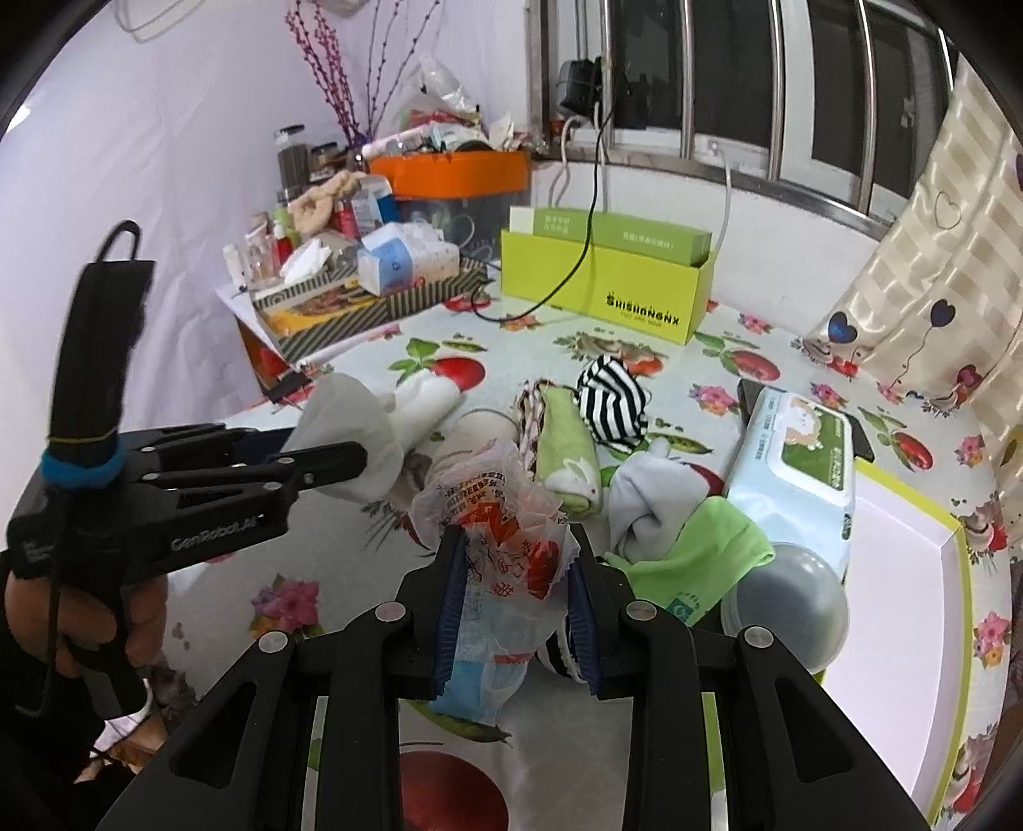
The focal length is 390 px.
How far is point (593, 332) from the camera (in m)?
0.449
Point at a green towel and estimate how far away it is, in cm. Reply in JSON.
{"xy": [566, 448], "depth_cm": 25.5}
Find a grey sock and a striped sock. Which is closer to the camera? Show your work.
Grey sock: at (653, 493), depth ≈ 19.3 cm
Striped sock: at (611, 403), depth ≈ 26.3 cm
Compare the depths: 19.3 < 26.3
Closer: grey sock
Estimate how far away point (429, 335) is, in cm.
44.7
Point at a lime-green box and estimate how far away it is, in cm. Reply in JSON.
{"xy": [608, 282], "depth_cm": 44.3}
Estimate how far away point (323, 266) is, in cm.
61.7
